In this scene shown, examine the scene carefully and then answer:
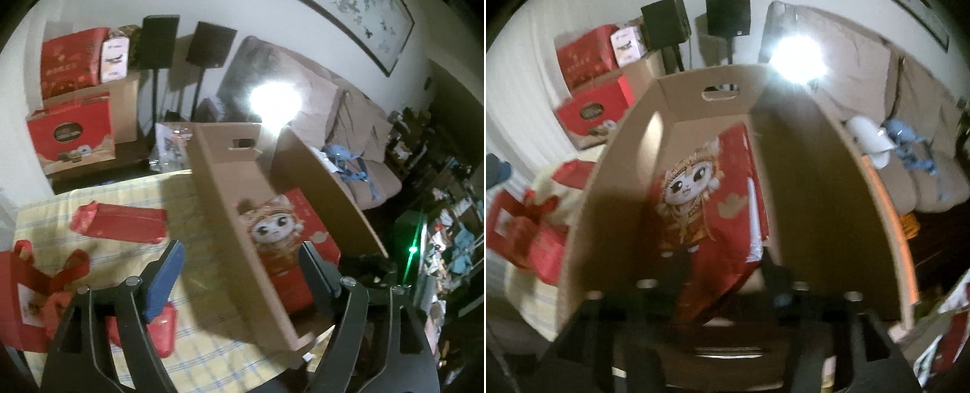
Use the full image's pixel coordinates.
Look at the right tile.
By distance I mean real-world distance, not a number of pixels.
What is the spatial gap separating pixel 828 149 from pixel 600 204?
22.9cm

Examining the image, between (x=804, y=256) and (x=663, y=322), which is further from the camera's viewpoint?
(x=804, y=256)

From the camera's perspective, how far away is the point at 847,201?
5.38 inches

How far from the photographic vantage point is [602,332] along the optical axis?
46 mm

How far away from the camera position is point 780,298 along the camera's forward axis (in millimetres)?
72

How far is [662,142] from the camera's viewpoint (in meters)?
0.30

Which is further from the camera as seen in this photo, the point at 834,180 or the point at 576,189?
the point at 576,189

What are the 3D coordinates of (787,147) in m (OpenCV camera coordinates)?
(0.098, -0.081, 0.265)

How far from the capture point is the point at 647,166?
0.824 feet

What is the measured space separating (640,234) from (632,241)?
16mm

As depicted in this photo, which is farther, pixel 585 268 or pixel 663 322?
pixel 585 268

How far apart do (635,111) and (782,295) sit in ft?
0.86

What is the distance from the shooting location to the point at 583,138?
604 mm

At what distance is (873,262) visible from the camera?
0.10 metres

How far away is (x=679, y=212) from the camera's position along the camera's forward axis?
0.18 meters

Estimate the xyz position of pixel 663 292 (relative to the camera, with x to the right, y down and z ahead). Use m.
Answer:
(-0.029, 0.045, 0.080)

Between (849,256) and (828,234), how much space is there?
40 mm
